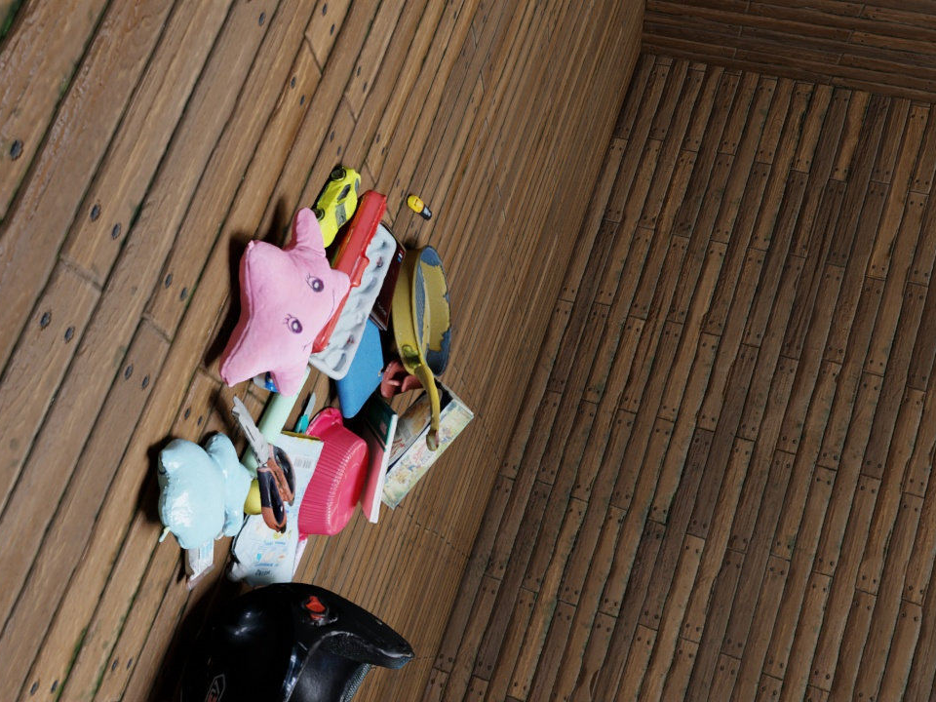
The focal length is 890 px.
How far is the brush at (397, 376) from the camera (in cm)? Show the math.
Edge pixels: (378, 391), (417, 378)
Physical span parallel to the image plane ≈ 6.3 cm
Apparent span = sqrt((417 - 378)^2 + (391 - 378)^2) = 41 px
Distance from the camera = focal length * physical span / apparent span = 890 * 6.3 / 41 = 136.8 cm
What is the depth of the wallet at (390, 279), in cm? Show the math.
Edge pixels: (397, 239), (378, 327)
Physical span parallel to the image plane ≈ 11.9 cm
Apparent span = sqrt((397 - 378)^2 + (327 - 239)^2) = 90 px
Distance from the camera = focal length * physical span / apparent span = 890 * 11.9 / 90 = 117.7 cm
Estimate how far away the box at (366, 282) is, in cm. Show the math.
Edge pixels: (386, 196), (314, 368)
Physical span parallel to the image plane ≈ 22.0 cm
Apparent span = sqrt((386 - 314)^2 + (368 - 196)^2) = 186 px
Distance from the camera = focal length * physical span / apparent span = 890 * 22.0 / 186 = 105.3 cm
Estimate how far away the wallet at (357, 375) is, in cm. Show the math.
Edge pixels: (381, 336), (341, 412)
Physical span parallel to the image plane ≈ 11.5 cm
Apparent span = sqrt((381 - 341)^2 + (412 - 336)^2) = 86 px
Distance from the camera = focal length * physical span / apparent span = 890 * 11.5 / 86 = 119.0 cm
